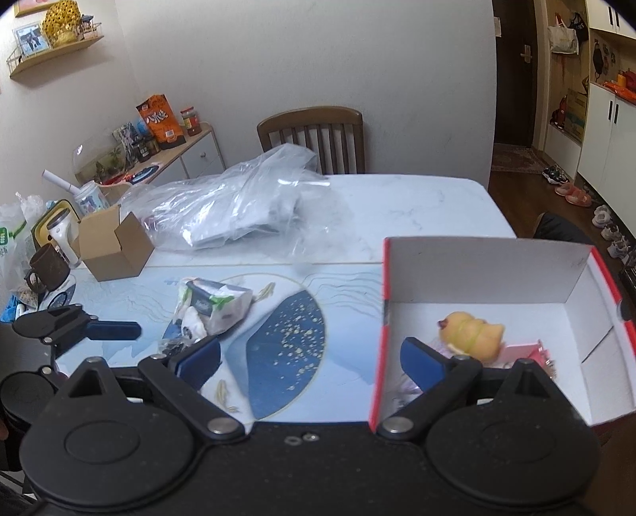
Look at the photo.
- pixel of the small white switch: can't see any small white switch
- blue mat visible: true
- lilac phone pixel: no lilac phone visible
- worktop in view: true
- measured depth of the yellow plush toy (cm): 27
